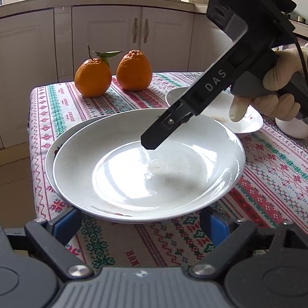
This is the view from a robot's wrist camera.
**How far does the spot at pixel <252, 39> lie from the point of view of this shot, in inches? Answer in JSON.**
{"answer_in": 6.0}

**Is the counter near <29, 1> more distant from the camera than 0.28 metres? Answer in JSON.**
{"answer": true}

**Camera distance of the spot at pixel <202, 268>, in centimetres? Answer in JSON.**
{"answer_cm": 6.1}

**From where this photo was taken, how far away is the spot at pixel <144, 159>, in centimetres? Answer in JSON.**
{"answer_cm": 20.8}

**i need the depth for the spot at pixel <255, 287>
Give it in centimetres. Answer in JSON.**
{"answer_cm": 4.9}

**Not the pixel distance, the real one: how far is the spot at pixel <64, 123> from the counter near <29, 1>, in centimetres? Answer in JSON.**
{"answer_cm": 78.6}

